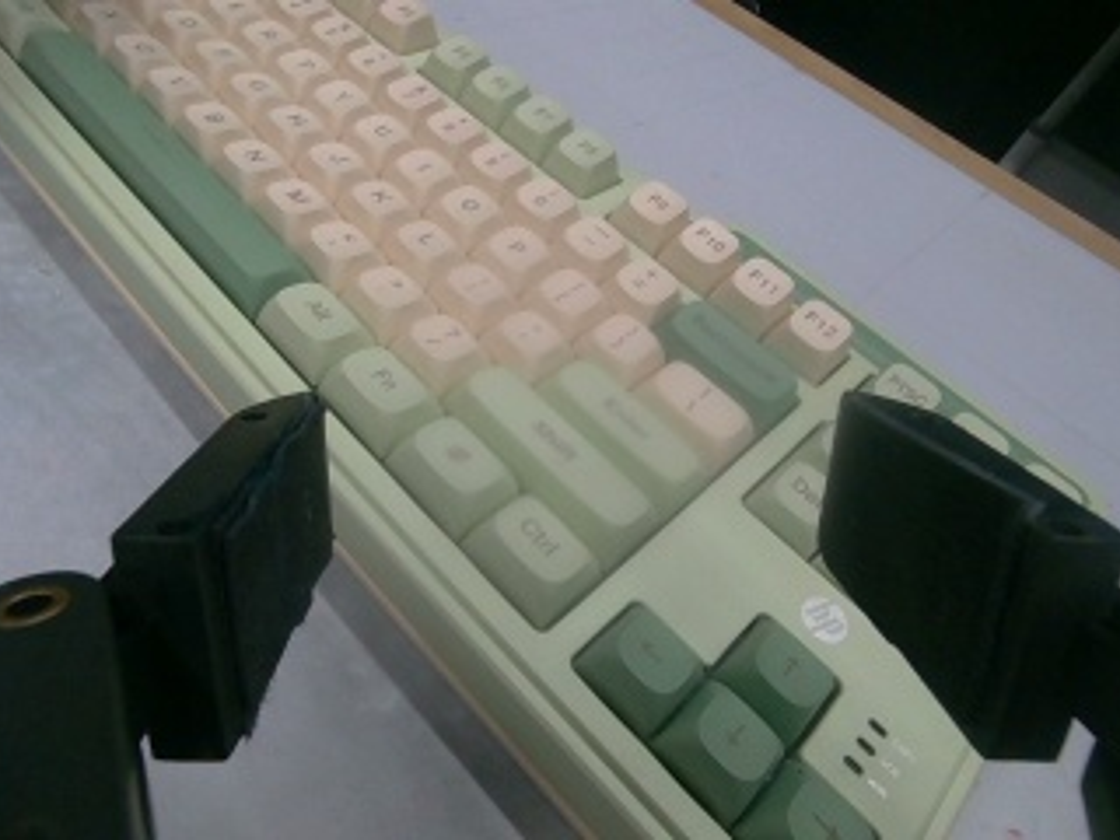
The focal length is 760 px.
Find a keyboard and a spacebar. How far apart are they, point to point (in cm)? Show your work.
Keyboard: pixel (376, 232), depth ≈ 19.3 cm
Spacebar: pixel (211, 222), depth ≈ 17.8 cm
Gap in the image plane ≈ 3.6 cm
Depth gap = 19.3 - 17.8 = 1.5 cm
Total distance = √(gap in the image plane² + depth gap²) = √(3.6² + 1.5²) = 3.9 cm
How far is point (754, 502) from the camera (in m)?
0.168
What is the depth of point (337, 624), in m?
0.154
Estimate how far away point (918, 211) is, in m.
0.342
